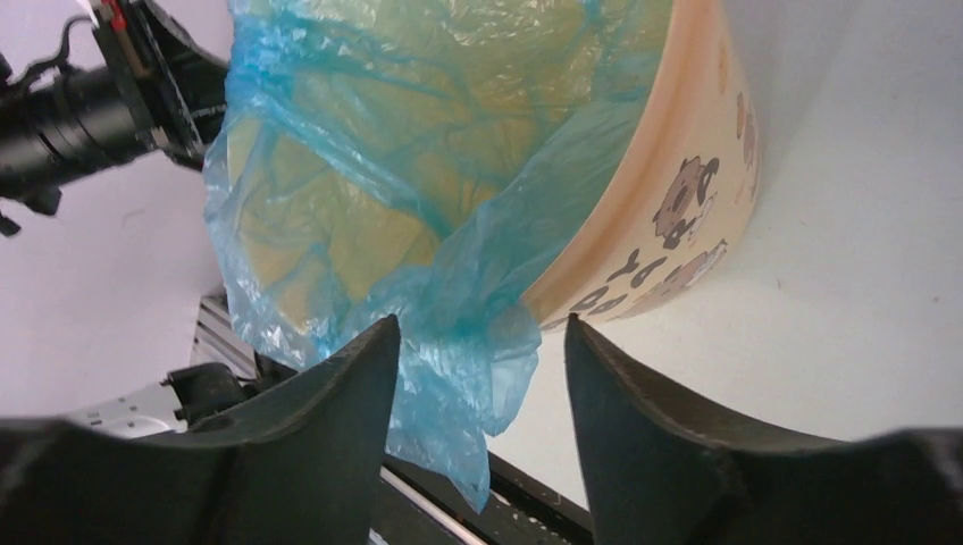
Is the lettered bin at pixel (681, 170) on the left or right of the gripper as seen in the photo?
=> Right
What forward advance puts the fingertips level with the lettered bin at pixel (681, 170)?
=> 4.5 cm
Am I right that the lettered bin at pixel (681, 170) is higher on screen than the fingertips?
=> Yes
